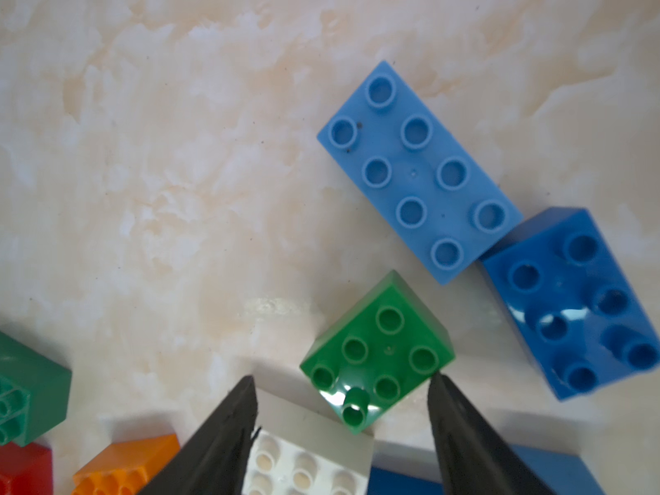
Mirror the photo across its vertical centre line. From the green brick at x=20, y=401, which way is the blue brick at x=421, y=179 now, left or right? left
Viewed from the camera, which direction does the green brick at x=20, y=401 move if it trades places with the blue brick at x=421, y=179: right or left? right
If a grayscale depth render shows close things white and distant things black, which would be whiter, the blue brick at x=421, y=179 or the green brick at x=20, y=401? the blue brick
